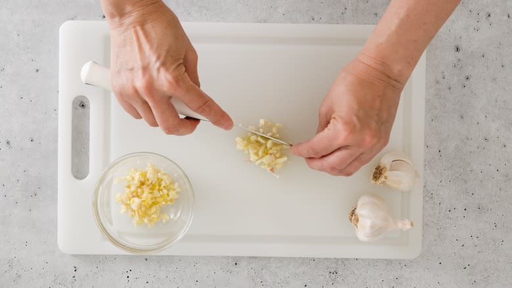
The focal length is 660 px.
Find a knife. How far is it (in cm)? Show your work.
Location: (104, 81)
Edges: (82, 69), (291, 144)
Apparent span = sqrt((291 - 82)^2 + (144 - 69)^2) = 222 px
Real span ≈ 22.8 cm
Depth = focal length * real span / apparent span = 660 * 22.8 / 222 = 67.8 cm
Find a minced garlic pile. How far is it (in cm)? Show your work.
Location: (147, 194)
Edges: (133, 224), (162, 170)
Apparent span = sqrt((162 - 133)^2 + (224 - 170)^2) = 61 px
Real span ≈ 6.7 cm
Depth = focal length * real span / apparent span = 660 * 6.7 / 61 = 72.5 cm
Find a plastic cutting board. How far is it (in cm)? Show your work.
Location: (215, 160)
Edges: (60, 121), (423, 166)
Apparent span = sqrt((423 - 60)^2 + (166 - 121)^2) = 366 px
Real span ≈ 42.1 cm
Depth = focal length * real span / apparent span = 660 * 42.1 / 366 = 75.9 cm
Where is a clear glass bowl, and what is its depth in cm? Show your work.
Location: (123, 221)
Edges: (97, 183), (185, 231)
Apparent span = sqrt((185 - 97)^2 + (231 - 183)^2) = 100 px
Real span ≈ 11.5 cm
Depth = focal length * real span / apparent span = 660 * 11.5 / 100 = 75.9 cm
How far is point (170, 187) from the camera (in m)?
0.74
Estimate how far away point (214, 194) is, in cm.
76.6
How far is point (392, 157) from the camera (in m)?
0.75
